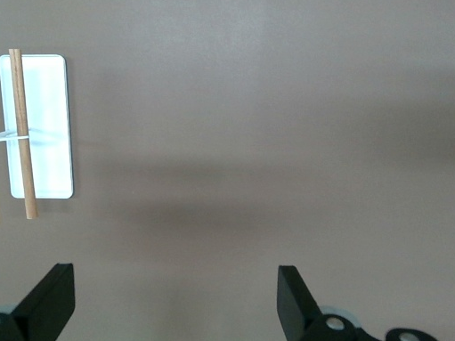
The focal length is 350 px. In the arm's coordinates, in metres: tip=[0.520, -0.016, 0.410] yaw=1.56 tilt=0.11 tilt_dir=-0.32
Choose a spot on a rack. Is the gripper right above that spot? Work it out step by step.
Rack: at (23, 130)
Where the gripper would land: (201, 131)
Error right in the image ≈ -0.243 m
Error up in the image ≈ 0.021 m
Image right, in the arm's axes = (cos(yaw), sin(yaw)) = (cos(1.56), sin(1.56)) = (0.011, 1.000)
Image up, in the arm's axes = (-sin(yaw), cos(yaw)) = (-1.000, 0.011)
Move = error right · image right + error up · image up = -0.243 · (0.011, 1.000) + 0.021 · (-1.000, 0.011) = (-0.024, -0.243) m
Goal = tip + move = (0.520, -0.016) + (-0.024, -0.243) = (0.496, -0.259) m
Distance to move = √((-0.024)² + (-0.243)²) = 0.244 m
Lined up (within 0.02 m)? 0.244 ≥ 0.02, so no
